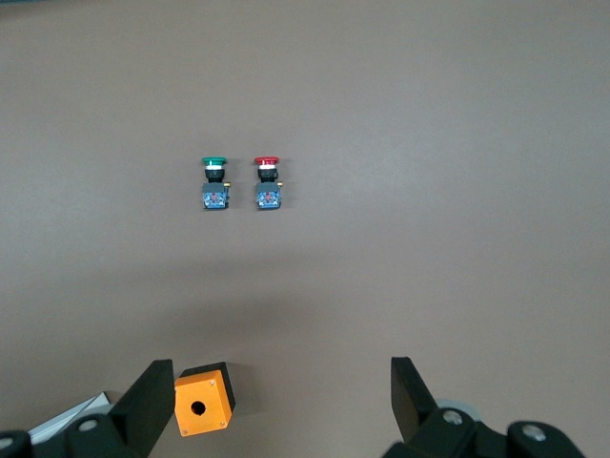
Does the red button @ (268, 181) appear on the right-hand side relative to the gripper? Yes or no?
No

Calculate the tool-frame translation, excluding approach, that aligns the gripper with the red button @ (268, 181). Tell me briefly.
It's 4.4 centimetres left and 8.7 centimetres up.

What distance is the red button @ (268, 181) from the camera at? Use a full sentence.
The red button @ (268, 181) appears at a camera distance of 56.1 centimetres.

